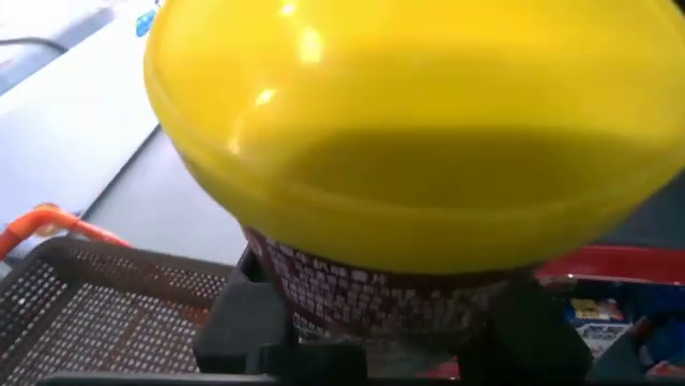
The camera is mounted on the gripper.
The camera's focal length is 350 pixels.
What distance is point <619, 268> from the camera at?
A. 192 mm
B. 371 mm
B
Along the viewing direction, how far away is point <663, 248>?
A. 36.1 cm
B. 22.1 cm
A
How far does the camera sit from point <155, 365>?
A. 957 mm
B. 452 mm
B
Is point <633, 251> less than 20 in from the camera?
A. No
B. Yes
B
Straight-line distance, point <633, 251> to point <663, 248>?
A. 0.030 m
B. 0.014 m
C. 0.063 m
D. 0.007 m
A
